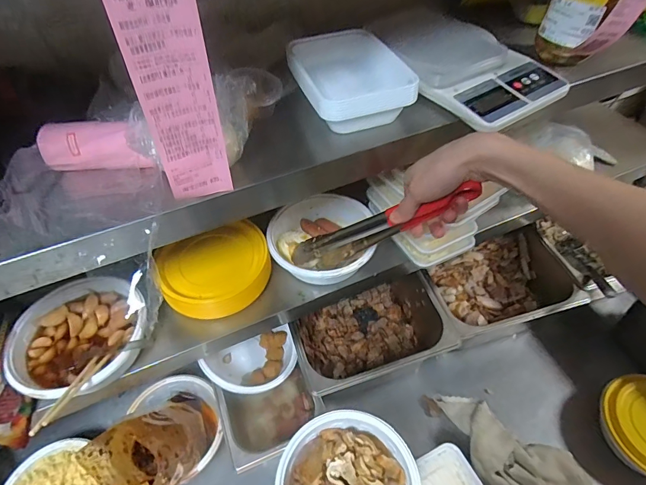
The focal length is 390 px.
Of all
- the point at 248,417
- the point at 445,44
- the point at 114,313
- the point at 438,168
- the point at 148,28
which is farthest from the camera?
the point at 248,417

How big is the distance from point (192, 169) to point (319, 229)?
1.109ft

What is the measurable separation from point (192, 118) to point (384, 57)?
25.3 centimetres

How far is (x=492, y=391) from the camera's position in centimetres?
74.0

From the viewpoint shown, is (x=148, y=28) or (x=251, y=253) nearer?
(x=148, y=28)

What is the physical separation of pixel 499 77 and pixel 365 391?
57.9cm

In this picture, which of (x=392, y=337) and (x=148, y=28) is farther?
(x=392, y=337)

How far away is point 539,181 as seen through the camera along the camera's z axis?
0.35m

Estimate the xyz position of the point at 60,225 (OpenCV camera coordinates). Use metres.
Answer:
(-0.247, -0.016, 0.372)

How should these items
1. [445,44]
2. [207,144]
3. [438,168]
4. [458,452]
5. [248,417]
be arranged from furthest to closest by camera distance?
[248,417] > [458,452] > [445,44] > [438,168] > [207,144]

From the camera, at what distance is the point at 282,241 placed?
2.111ft

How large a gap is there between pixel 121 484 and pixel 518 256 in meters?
0.81

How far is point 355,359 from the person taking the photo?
77.2 centimetres

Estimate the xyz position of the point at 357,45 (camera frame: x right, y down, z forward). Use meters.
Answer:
(0.042, -0.237, 0.476)

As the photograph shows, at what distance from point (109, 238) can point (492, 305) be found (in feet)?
2.38

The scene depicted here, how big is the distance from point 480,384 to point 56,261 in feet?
2.35

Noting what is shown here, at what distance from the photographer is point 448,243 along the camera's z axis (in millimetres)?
616

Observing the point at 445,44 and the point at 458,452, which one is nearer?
the point at 445,44

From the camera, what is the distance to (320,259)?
2.125 feet

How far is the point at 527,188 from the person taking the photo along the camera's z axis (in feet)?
1.18

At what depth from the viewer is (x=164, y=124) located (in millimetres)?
318

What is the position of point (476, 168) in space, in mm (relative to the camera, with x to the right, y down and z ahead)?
(146, -70, 377)

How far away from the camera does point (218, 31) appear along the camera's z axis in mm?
550
